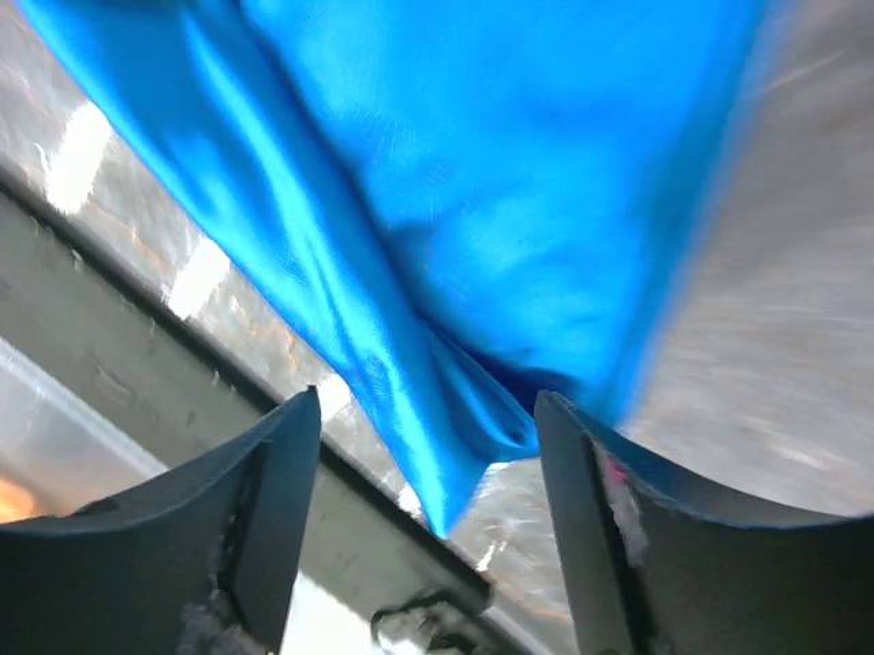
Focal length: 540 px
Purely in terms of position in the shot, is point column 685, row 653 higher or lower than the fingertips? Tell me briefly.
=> Point column 685, row 653 is lower in the shot.
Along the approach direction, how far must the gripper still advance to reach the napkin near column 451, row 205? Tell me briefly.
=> 7.6 centimeters or so.
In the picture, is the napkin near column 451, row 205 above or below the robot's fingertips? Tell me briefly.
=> In the picture, the napkin near column 451, row 205 is above the robot's fingertips.
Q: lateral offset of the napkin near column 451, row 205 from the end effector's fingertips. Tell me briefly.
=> Probably 0.8 centimeters right.
